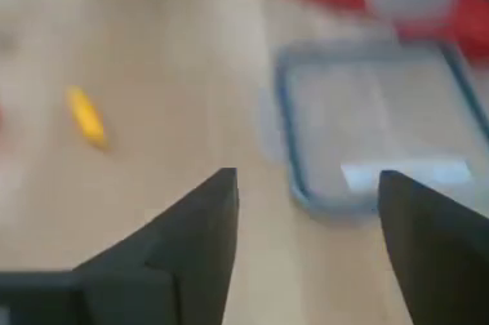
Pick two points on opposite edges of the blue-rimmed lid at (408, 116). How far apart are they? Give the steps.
Real size: about 17.3 cm
Edges: (284, 137), (480, 105)
Size in pixels = sqrt((480 - 284)^2 + (137 - 105)^2) = 199 px
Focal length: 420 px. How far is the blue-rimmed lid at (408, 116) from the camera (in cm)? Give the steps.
Depth = focal length * real size / size in pixels = 420 * 17.3 / 199 = 36.5 cm
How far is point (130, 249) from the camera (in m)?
0.07
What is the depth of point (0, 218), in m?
0.29
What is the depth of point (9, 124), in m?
0.35
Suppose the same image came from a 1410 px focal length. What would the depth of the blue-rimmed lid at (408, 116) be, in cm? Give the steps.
Depth = focal length * real size / size in pixels = 1410 * 17.3 / 199 = 122.6 cm
